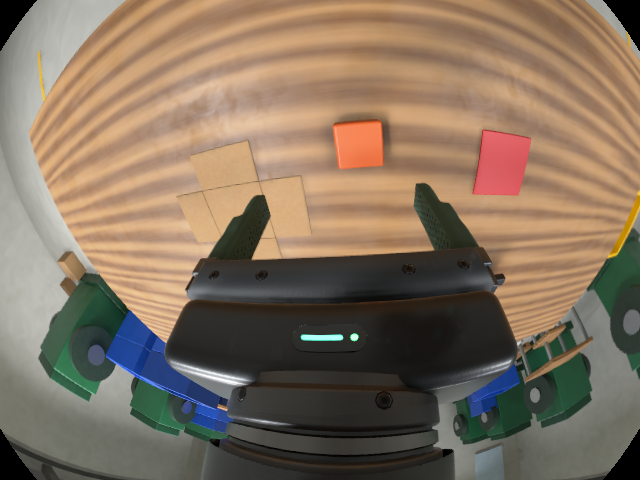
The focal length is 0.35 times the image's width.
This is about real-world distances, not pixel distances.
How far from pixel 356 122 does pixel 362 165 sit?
5.2cm

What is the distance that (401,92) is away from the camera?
209mm

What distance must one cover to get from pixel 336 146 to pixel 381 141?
0.052 meters

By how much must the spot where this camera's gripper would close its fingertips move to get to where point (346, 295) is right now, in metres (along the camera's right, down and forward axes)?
(-0.007, 0.046, -0.095)

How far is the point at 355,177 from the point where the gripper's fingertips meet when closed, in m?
0.139

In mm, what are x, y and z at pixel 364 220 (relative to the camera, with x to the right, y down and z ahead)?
(66, -29, 326)

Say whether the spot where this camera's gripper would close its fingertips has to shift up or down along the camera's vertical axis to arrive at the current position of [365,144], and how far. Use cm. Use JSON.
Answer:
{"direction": "up", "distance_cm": 7.9}

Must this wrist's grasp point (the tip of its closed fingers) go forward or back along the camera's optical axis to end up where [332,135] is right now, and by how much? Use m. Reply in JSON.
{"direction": "forward", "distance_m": 0.091}

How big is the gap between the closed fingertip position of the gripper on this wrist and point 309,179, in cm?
14.4

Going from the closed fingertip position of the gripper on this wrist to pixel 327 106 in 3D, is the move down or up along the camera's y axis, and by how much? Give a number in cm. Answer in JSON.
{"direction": "up", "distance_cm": 12.6}

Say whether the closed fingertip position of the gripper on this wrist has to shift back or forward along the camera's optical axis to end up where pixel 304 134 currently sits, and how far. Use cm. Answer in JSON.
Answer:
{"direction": "forward", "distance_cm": 9.3}

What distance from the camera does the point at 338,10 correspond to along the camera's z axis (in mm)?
152

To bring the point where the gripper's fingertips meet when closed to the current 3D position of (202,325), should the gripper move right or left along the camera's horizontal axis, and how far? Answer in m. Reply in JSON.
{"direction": "left", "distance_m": 0.052}

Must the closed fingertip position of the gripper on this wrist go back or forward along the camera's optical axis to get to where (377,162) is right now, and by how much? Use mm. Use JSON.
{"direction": "forward", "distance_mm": 87}

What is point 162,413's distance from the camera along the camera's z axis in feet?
7.895

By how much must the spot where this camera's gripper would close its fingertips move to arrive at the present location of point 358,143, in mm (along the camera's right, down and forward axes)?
(29, -79, 75)

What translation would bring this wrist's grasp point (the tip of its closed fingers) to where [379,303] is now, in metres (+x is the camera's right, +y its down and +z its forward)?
(0.002, 0.048, -0.099)

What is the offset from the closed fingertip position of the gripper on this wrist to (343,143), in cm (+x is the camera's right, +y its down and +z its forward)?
(1.2, -7.9, 7.6)

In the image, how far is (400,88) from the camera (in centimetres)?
20.6

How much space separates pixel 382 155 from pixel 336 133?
0.194 feet
